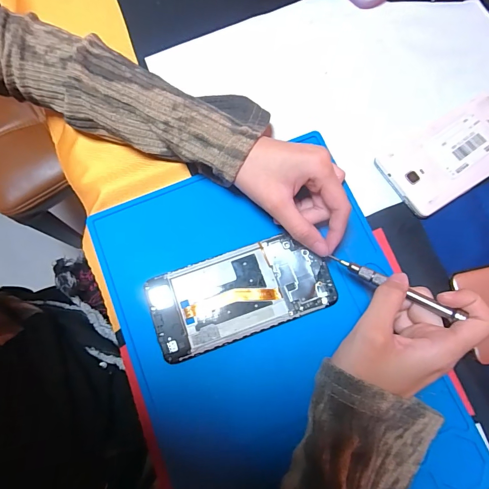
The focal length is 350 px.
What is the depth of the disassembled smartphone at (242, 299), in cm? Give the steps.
Edge pixels: (153, 324), (325, 262)
Actual span parallel to the image plane: about 15.2 cm
Span in pixels = sqrt((325 - 153)^2 + (324 - 262)^2) = 183 px
Depth = focal length * actual span / span in pixels = 350 * 15.2 / 183 = 29.1 cm
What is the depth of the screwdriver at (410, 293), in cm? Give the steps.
Edge pixels: (329, 257), (466, 319)
Actual span parallel to the image plane: about 11.0 cm
Span in pixels = sqrt((466 - 329)^2 + (319 - 257)^2) = 150 px
Depth = focal length * actual span / span in pixels = 350 * 11.0 / 150 = 25.7 cm
